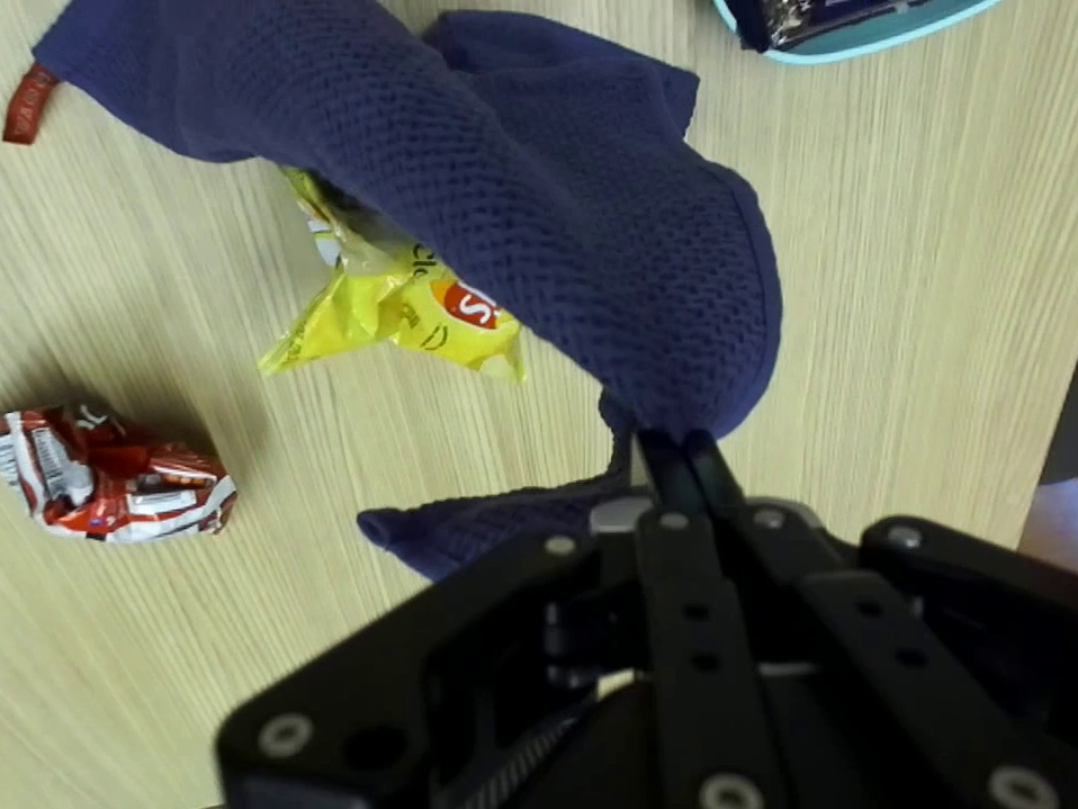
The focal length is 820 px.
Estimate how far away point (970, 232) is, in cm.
49.4
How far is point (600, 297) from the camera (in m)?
0.164
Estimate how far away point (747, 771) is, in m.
0.072
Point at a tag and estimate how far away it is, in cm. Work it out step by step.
Pixel: (28, 104)
Edges: (12, 143), (44, 67)
Apparent size = sqrt((44 - 12)**2 + (143 - 67)**2) = 82 px
True size ~ 4.0 cm
Distance = focal length * true size / apparent size = 820 * 4.0 / 82 = 40.0 cm
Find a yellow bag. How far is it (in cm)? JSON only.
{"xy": [458, 325], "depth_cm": 41.3}
